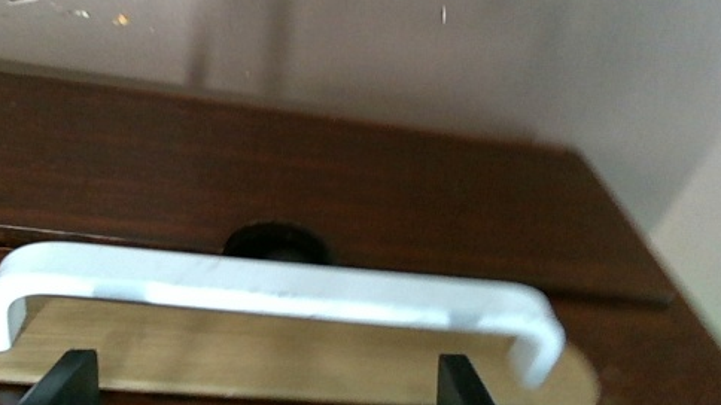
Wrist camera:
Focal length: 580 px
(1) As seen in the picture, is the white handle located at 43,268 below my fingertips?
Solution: no
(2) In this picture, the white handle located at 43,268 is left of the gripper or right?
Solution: left
